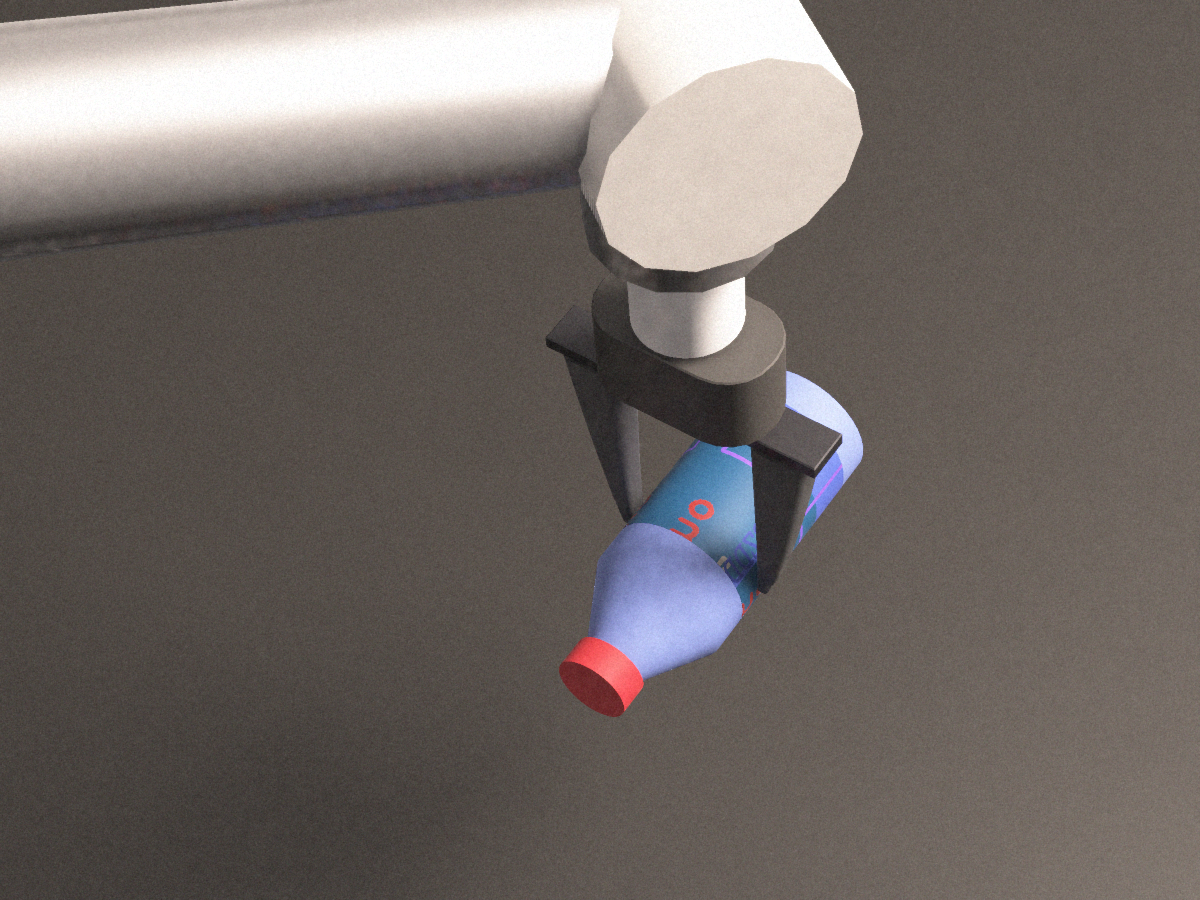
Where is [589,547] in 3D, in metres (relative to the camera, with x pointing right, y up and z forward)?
(-0.005, -0.048, 1.338)

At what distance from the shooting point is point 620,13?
0.809m

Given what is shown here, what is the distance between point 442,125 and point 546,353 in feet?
2.075

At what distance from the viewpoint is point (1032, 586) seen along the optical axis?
4.354 feet

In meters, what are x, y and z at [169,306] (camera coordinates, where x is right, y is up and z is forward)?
(-0.229, 0.076, 1.434)

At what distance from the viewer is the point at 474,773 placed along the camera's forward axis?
1.255 m

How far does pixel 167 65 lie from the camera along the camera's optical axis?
759 millimetres

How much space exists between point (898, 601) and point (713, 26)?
57.1cm

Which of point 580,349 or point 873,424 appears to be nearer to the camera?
point 580,349

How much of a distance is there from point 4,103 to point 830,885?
0.622 metres

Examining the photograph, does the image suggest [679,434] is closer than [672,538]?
No

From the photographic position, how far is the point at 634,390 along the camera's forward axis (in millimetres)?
959

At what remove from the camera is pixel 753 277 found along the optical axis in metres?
1.454

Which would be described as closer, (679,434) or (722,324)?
(722,324)

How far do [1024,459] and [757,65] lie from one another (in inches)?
24.54

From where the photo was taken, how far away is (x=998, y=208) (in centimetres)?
148.9

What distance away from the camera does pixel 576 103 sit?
0.802 metres
